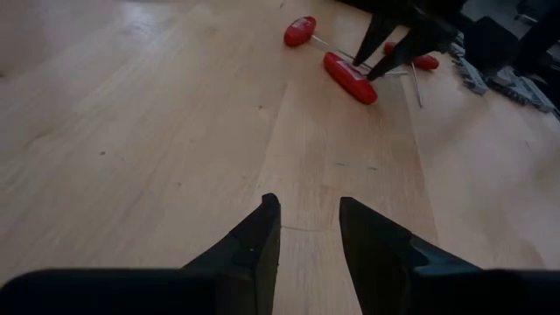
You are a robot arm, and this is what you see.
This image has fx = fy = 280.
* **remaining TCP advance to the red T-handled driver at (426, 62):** 11.7 inches
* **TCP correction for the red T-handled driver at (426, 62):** 7.1 inches to the right / 2.0 inches up
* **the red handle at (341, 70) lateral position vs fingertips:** 2.0 inches to the right
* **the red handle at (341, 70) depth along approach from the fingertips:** 8.2 inches
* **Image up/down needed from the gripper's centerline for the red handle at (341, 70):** up
